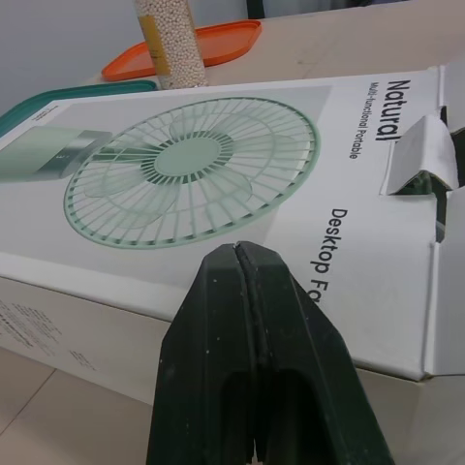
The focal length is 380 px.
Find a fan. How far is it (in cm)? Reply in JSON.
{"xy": [204, 167], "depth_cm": 16.0}
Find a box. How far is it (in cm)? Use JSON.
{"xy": [306, 170], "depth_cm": 14.1}
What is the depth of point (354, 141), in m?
0.15
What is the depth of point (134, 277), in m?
0.12
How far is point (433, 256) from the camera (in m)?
0.10
